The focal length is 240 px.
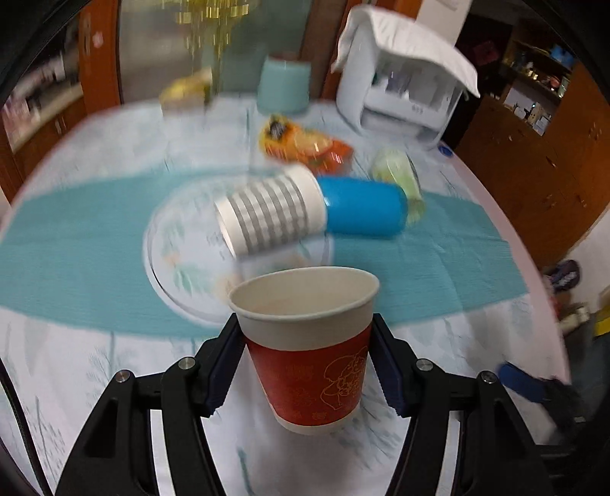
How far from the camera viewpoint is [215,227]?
0.23m

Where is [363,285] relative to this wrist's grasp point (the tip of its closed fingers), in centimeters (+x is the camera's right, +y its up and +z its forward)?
(2.9, 2.2, -2.0)

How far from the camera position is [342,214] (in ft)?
0.72

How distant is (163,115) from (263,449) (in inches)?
23.46

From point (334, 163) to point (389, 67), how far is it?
0.958 ft

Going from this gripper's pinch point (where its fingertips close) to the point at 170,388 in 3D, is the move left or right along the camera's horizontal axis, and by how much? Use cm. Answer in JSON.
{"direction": "left", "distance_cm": 4.3}

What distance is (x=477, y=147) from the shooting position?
1413 mm

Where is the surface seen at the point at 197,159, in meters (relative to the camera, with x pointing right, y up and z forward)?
(-0.155, 0.145, 0.298)

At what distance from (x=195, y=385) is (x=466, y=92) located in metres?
0.63

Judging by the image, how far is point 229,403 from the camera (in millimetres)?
145

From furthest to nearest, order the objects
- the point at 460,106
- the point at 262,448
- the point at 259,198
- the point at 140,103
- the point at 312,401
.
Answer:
the point at 460,106 → the point at 140,103 → the point at 259,198 → the point at 262,448 → the point at 312,401

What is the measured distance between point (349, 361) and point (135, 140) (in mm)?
481

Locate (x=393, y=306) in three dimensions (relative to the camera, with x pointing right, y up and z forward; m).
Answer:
(0.090, -0.048, 0.221)

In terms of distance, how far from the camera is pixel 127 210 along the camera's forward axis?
0.735 feet

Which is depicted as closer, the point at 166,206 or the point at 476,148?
the point at 166,206

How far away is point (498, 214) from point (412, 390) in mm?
580

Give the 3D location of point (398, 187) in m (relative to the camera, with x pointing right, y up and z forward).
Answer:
(0.105, 0.078, 0.234)

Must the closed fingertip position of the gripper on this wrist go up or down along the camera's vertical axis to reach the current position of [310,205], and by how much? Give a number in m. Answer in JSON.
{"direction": "up", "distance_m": 0.080}

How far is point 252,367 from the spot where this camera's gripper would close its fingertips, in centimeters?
7.3

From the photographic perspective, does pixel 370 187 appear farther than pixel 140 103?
No

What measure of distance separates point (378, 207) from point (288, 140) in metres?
0.15

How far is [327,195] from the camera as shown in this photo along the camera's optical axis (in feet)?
0.70

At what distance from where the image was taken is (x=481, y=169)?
1409 mm

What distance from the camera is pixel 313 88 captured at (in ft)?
1.79

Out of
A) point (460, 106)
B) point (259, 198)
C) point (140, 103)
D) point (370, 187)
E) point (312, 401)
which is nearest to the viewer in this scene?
point (312, 401)

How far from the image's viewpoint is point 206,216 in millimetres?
240

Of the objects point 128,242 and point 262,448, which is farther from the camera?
point 128,242
